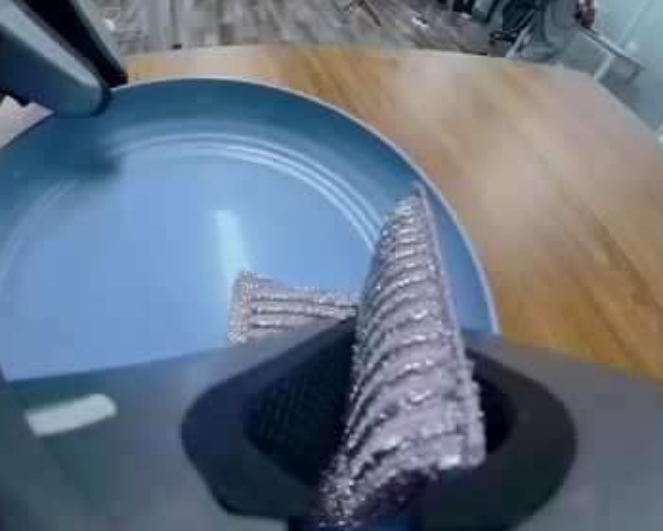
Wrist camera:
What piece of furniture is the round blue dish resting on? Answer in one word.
Table
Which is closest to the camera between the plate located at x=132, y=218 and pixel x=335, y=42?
plate located at x=132, y=218
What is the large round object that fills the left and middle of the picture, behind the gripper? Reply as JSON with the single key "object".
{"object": "blue plate"}
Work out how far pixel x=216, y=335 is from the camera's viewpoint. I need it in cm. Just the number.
12.6
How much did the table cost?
The photo doesn't show what the table cost, so I can't tell.
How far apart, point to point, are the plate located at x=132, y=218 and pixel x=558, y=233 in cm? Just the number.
27.2
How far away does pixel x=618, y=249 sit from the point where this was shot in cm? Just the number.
17.7
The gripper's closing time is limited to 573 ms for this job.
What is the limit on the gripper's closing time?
573 ms
